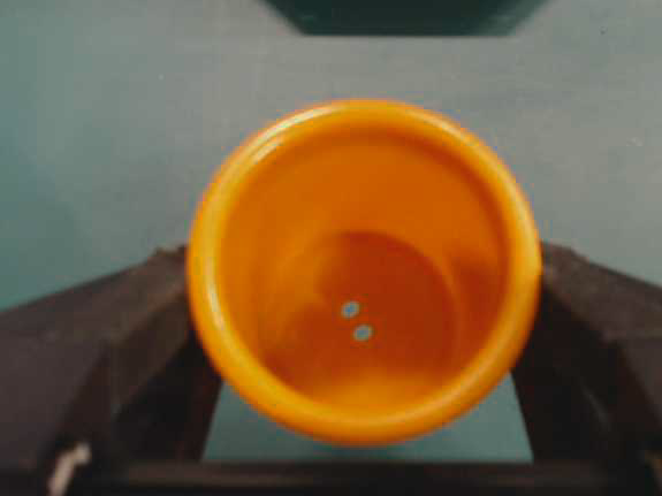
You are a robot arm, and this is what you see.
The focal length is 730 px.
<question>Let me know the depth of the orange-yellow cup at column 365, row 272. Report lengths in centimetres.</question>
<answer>15.6</answer>
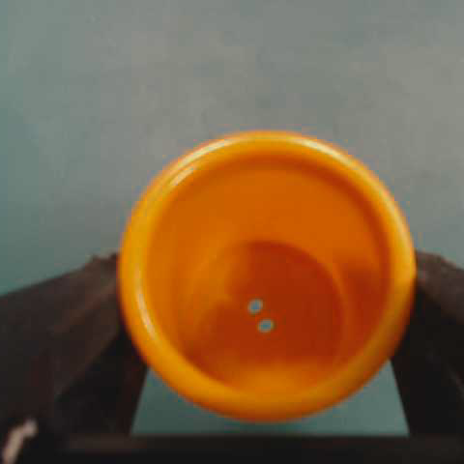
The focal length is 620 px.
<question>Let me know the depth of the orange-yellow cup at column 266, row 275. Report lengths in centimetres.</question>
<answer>15.6</answer>
